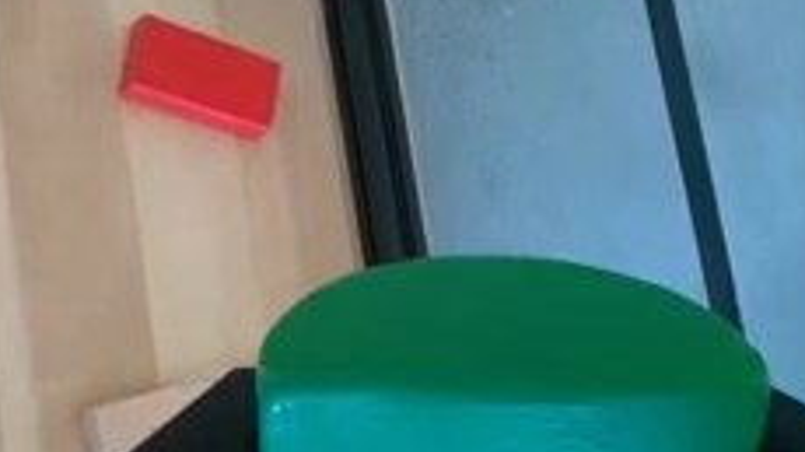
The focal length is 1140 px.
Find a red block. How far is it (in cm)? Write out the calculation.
Location: (204, 78)
Opposite edges: (128, 54), (274, 101)
Apparent size = √((274 - 128)² + (101 - 54)²) = 153 px
Real size ≈ 6.1 cm
Depth = focal length × real size / apparent size = 1140 × 6.1 / 153 = 45.5 cm
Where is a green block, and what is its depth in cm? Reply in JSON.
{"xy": [509, 401], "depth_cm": 8.8}
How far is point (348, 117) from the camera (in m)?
0.489
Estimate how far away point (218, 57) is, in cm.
45.0
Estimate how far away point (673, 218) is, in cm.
180.1
